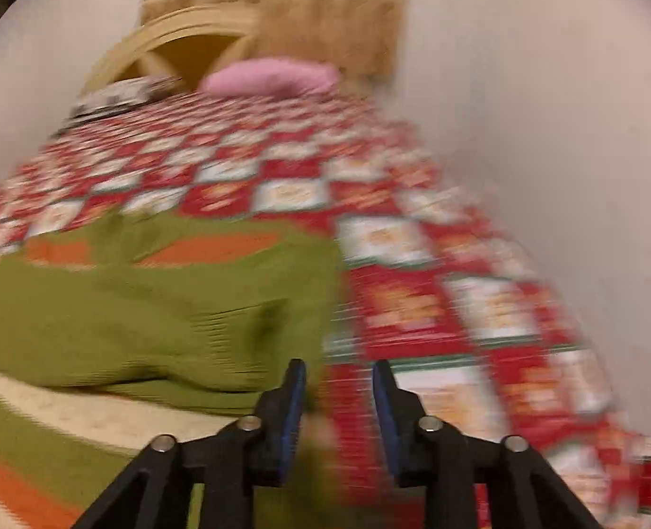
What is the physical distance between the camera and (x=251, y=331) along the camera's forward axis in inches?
6.41

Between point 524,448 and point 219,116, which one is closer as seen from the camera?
point 524,448

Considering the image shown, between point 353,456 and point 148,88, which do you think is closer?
point 353,456

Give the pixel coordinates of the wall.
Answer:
(569, 156)

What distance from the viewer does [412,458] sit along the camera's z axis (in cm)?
6.2

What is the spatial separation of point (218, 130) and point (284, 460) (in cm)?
68.7

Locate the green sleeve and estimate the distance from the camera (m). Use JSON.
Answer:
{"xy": [220, 331], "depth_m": 0.164}

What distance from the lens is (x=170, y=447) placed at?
58 mm

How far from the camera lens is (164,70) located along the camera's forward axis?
1.192m

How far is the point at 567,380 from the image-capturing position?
180 millimetres

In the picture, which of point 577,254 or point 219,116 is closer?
point 219,116

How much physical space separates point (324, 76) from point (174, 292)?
3.744 ft

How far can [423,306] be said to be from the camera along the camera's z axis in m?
0.226

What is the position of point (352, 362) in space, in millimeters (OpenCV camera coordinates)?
(17, 63, 180)

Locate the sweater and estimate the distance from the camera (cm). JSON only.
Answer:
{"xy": [111, 298], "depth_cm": 18.3}

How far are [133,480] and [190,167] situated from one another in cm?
45.5

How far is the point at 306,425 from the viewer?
0.469ft

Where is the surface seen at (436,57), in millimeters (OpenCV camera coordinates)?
(661, -1305, 1366)

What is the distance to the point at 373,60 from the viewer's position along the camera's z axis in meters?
1.324

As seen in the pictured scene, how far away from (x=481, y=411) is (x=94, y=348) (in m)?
0.260
